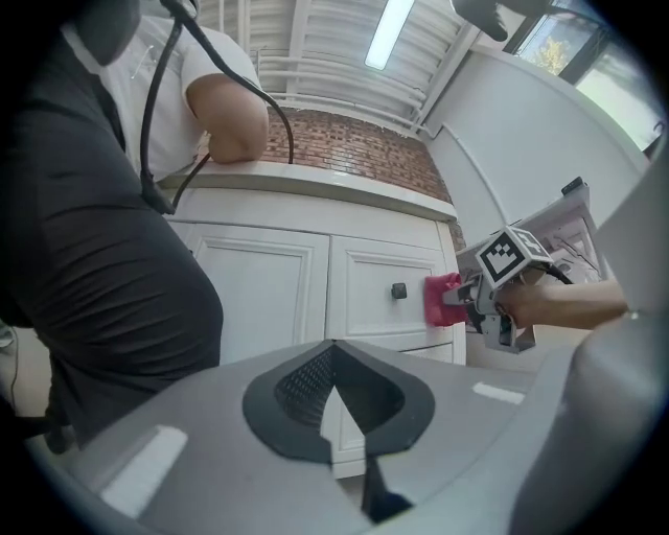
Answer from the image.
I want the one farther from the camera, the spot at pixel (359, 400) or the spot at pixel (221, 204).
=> the spot at pixel (221, 204)
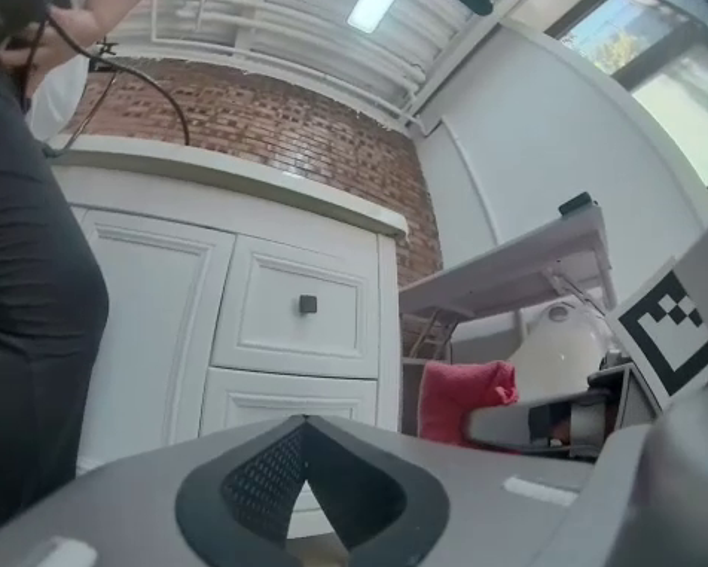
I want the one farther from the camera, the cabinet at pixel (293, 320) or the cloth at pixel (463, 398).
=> the cabinet
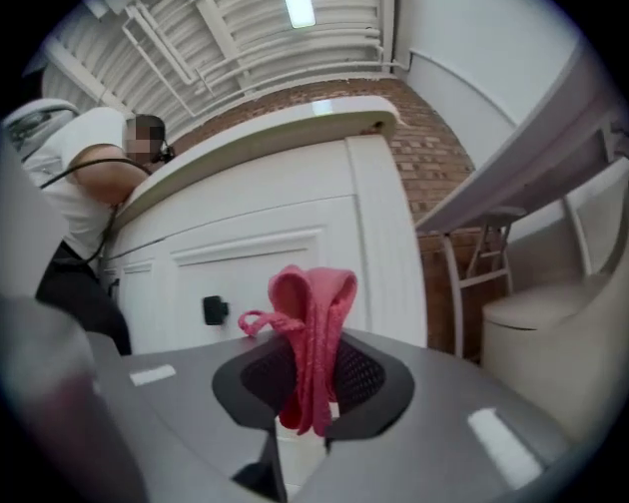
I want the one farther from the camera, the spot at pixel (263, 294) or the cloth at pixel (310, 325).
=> the spot at pixel (263, 294)
